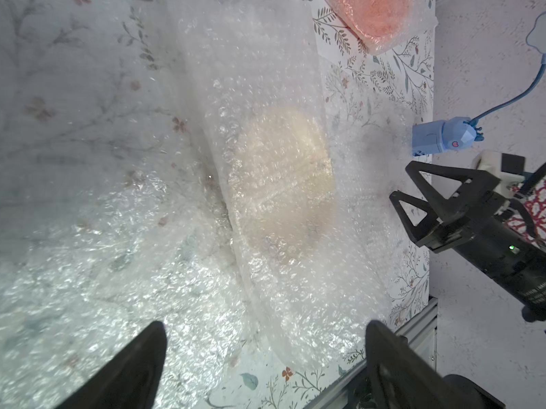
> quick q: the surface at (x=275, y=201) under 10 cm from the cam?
no
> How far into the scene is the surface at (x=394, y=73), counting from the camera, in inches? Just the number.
15.7
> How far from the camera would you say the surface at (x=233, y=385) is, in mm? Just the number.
223
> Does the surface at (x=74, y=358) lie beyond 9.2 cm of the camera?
yes
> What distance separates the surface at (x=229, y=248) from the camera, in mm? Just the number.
212
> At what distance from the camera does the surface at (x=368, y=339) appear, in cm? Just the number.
9.1
